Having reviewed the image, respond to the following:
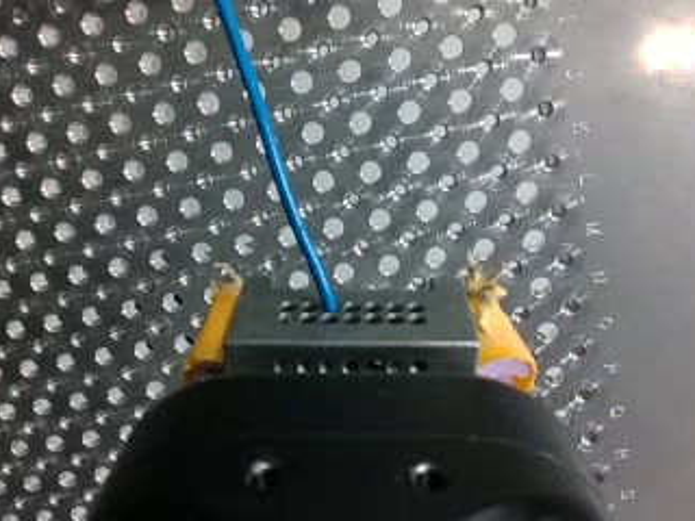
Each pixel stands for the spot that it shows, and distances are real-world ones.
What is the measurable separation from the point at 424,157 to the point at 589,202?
6.7 centimetres

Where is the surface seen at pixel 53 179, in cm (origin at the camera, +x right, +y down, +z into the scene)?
(-12.9, -3.6, 28.8)

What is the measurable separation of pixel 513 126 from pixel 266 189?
4.09 inches

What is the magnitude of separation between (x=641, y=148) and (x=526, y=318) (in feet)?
0.263

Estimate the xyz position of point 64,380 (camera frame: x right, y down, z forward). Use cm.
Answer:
(-13.6, 5.8, 31.3)

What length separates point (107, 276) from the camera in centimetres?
29.6

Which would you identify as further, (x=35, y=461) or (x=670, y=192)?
(x=35, y=461)

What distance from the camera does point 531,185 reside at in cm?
25.9

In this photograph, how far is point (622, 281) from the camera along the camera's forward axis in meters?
0.263

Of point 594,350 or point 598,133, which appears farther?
point 594,350

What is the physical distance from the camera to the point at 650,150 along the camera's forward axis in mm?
249

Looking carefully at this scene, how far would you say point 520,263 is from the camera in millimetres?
267

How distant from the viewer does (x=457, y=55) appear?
251mm

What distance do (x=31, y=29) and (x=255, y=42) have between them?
96mm

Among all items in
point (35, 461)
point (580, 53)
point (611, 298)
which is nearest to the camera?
point (580, 53)

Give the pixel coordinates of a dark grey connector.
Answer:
(352, 326)

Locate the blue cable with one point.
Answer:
(276,163)

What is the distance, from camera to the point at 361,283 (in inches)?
11.01

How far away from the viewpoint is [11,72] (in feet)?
0.915
